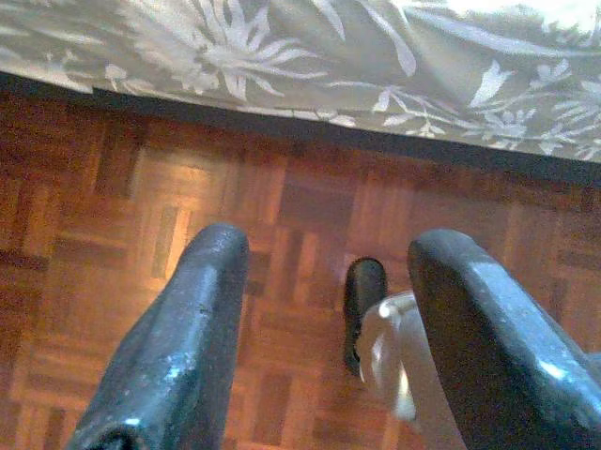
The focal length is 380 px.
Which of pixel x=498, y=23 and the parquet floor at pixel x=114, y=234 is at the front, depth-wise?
pixel x=498, y=23

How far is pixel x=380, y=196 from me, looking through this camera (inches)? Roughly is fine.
26 in

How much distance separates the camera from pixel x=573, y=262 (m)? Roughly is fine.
0.69 m

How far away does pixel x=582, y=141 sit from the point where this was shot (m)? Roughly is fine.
0.48 m

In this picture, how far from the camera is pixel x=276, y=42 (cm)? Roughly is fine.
35 cm

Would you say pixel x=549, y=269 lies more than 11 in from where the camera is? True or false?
true

